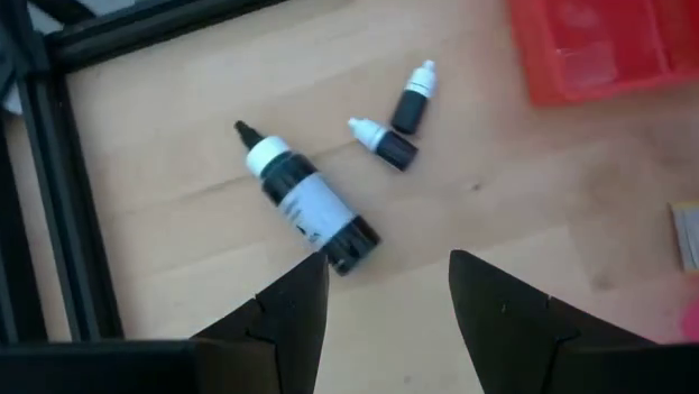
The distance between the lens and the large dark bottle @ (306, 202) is 211 mm.
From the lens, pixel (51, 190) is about 238 mm away.
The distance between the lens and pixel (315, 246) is 214 mm.
